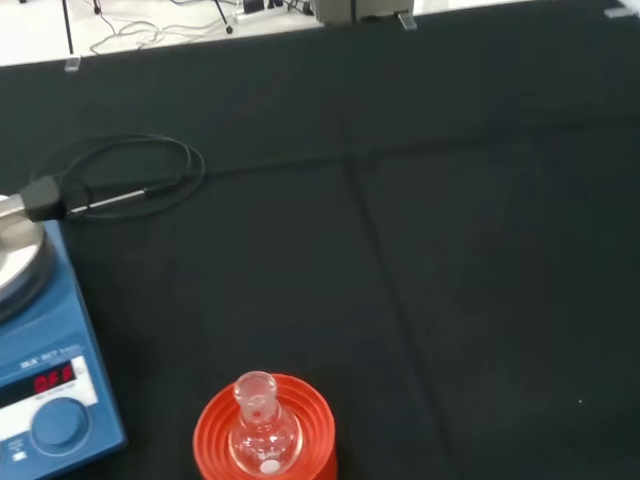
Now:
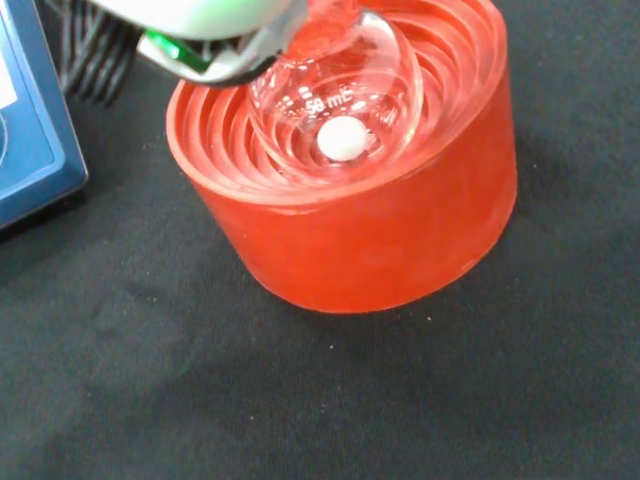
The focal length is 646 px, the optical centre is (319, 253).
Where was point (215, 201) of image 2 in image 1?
out of view
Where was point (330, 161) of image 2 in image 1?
[264, 473]
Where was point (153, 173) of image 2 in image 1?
[159, 439]
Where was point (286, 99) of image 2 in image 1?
[247, 444]
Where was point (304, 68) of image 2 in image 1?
[256, 434]
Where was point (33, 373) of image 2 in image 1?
out of view
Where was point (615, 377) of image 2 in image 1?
out of view
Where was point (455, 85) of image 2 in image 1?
[314, 443]
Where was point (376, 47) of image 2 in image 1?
[285, 428]
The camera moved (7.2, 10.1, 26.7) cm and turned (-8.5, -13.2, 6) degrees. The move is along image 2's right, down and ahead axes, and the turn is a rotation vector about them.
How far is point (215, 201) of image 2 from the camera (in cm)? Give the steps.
In image 1: out of view, so can't triangulate
Estimated depth ≈ 16.5 cm
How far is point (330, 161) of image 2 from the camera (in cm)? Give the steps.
In image 1: (264, 473)
Lens distortion: small
Without the rotation = (264, 473) rotated by (8.5, 13.2, -6) degrees = (431, 369)
Shift in y = 369 - 161 = 208 px
Pixels from centre = 369 - 253 = 116 px
Depth = (focal length × move down - pixels from centre × move ahead) / shift = (646 × 10.1 - 116 × 26.7) / 208 = (6524.6 - 3097.2) / 208 = 3427.4 / 208 = 16.5 cm
